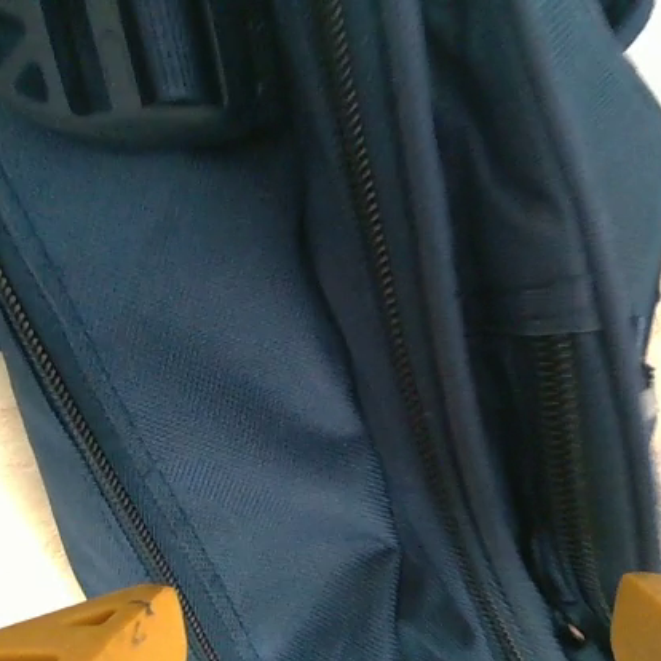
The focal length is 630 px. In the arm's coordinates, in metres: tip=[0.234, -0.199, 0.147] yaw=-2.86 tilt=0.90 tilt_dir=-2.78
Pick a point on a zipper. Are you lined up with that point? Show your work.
Zipper: pixel (125, 510)
Spot straight below the gripper: (185, 489)
Offset right in the image ~ -0.009 m
Offset up in the image ~ -0.004 m
Image right, in the arm's axes = (cos(yaw), sin(yaw)) = (cos(-2.86), sin(-2.86)) = (-0.961, -0.278)
Image up, in the arm's axes = (-sin(yaw), cos(yaw)) = (0.278, -0.961)
Move = offset right * image right + offset up * image up = -0.009 * (-0.961, -0.278) + (-0.004) * (0.278, -0.961) = (0.008, 0.006) m
New position = tip + move = (0.234, -0.199) + (0.008, 0.006) = (0.242, -0.193) m
Length of the move = sqrt(0.008**2 + 0.006**2) = 0.010 m
Lined up (within 0.02 m)? 0.010 < 0.02, so yes
